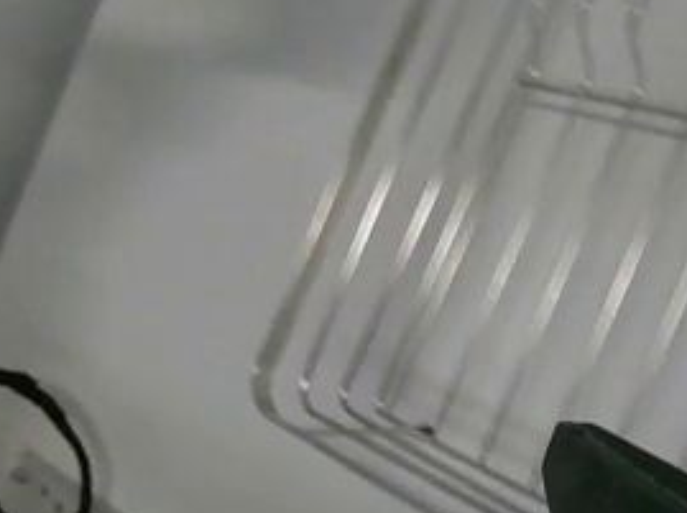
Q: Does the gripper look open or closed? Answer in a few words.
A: It appears to be open.
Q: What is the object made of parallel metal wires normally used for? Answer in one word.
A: Drying
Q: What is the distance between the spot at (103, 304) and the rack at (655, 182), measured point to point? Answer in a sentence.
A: It comes to 15.7 in.
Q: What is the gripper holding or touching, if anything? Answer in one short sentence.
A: The gripper does not appear to be holding anything.
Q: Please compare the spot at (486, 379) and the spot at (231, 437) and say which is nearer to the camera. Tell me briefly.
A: The spot at (486, 379), I think.
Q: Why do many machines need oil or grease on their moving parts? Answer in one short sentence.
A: Oil or grease reduces friction and wear between the moving parts.
